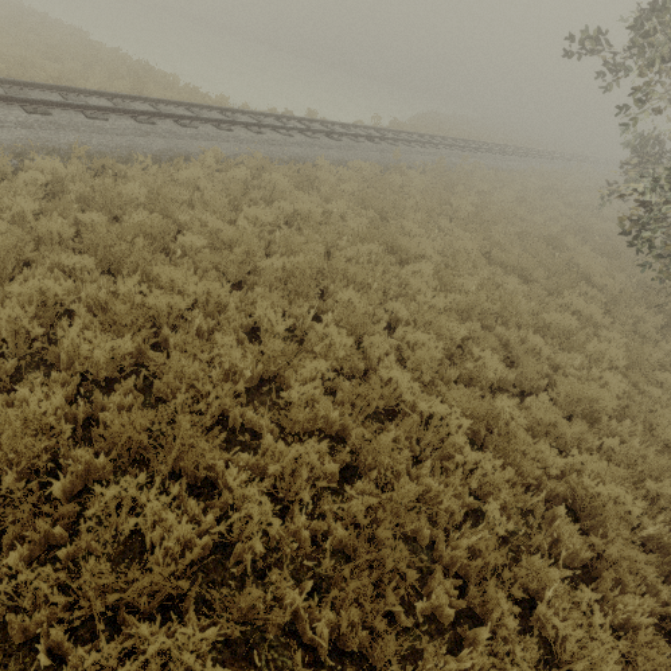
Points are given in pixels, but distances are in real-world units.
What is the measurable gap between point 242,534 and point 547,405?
15.3 feet

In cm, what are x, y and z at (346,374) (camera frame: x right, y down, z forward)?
(13, 52, 604)

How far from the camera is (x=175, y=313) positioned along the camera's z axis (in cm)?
539

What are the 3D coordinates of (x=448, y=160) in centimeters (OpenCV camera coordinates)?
(520, -818, 1983)

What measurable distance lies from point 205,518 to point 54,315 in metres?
3.26

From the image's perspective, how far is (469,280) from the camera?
9396 millimetres

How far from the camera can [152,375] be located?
4.96 meters

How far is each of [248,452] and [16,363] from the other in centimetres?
263

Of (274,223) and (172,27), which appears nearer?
(274,223)

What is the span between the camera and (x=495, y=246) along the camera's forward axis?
36.5ft

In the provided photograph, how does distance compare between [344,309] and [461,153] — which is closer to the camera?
[344,309]

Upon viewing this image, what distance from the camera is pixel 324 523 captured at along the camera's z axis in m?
3.92

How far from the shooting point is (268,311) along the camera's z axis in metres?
5.55

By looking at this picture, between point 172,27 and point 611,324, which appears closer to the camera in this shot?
point 611,324

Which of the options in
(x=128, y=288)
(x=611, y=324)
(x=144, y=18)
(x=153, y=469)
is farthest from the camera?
(x=144, y=18)

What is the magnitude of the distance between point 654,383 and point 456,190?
392 inches

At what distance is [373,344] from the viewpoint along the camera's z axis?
6.35 metres

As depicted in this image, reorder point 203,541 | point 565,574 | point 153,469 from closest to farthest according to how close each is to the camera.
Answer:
1. point 203,541
2. point 153,469
3. point 565,574

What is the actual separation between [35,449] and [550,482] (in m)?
5.28
